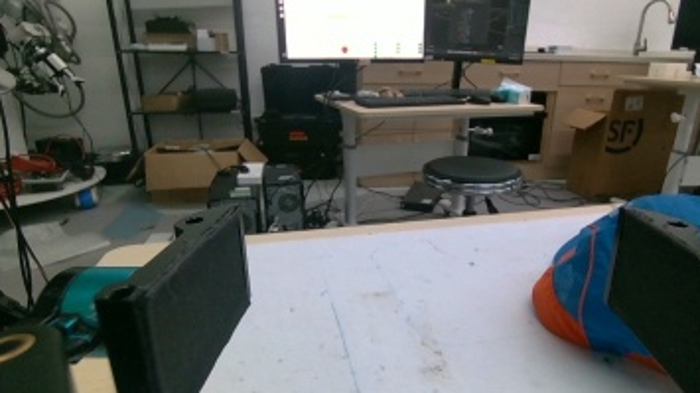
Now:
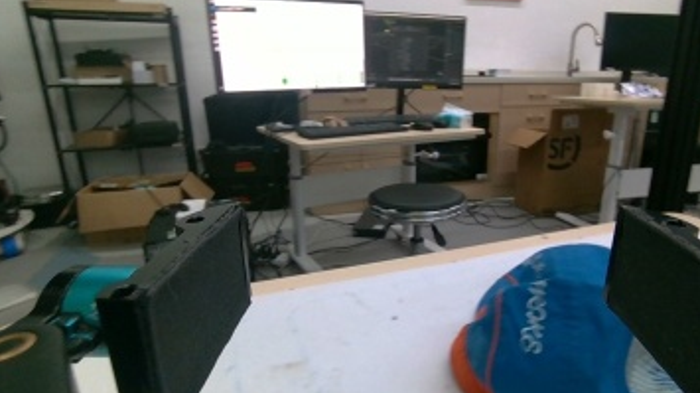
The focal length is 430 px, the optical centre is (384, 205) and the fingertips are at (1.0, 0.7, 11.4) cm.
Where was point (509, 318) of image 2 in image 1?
[604, 254]
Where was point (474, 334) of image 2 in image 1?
[563, 272]
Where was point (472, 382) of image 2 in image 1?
[559, 315]
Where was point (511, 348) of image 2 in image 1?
[606, 281]
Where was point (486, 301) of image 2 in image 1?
[572, 245]
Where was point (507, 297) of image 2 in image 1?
[601, 235]
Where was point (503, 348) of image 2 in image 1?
[597, 282]
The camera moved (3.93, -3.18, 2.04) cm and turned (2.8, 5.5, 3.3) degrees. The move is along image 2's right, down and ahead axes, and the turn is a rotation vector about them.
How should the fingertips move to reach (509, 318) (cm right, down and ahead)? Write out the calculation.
Same point in image 1: (604, 254)
Lens distortion: small
Without the rotation = (604, 254) rotated by (-2.8, -5.5, -3.3) degrees = (558, 262)
Shift in y = 262 - 318 = -56 px
Pixels from centre = 262 - 205 = 57 px
Depth = (focal length * move down - pixels from centre * move ahead) / shift = (430 * (-3.18) - 57 * 2.04) / (-56) = (-1367.4 - 116.28) / (-56) = -1483.68 / (-56) = 26.5 cm
Right of the camera = (x - centre x) * depth / focal length = (509 - 384) * 26.5 / 430 = 7.7 cm
Down from the camera = (y - centre y) * depth / focal length = (318 - 205) * 26.5 / 430 = 7.0 cm
Offset = (right, down, depth) - fingertips = (7.7, 7.0, 26.5) - (1.0, 0.7, 11.4) = (6.7, 6.3, 15.1) cm
Is that point where the fingertips would close? no
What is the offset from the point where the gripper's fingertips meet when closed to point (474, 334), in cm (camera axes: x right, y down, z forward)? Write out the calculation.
Same point in image 1: (563, 272)
Lens distortion: small
Without the rotation = (563, 272) rotated by (-2.8, -5.5, -3.3) degrees = (522, 282)
Shift in y = 282 - 334 = -52 px
Pixels from centre = 282 - 205 = 77 px
Depth = (focal length * move down - pixels from centre * move ahead) / shift = (430 * (-3.18) - 77 * 2.04) / (-52) = (-1367.4 - 157.08) / (-52) = -1524.48 / (-52) = 29.3 cm
Right of the camera = (x - centre x) * depth / focal length = (474 - 384) * 29.3 / 430 = 6.1 cm
Down from the camera = (y - centre y) * depth / focal length = (334 - 205) * 29.3 / 430 = 8.8 cm
Offset = (right, down, depth) - fingertips = (6.1, 8.8, 29.3) - (1.0, 0.7, 11.4) = (5.1, 8.1, 17.9) cm
Is that point where the fingertips would close? no
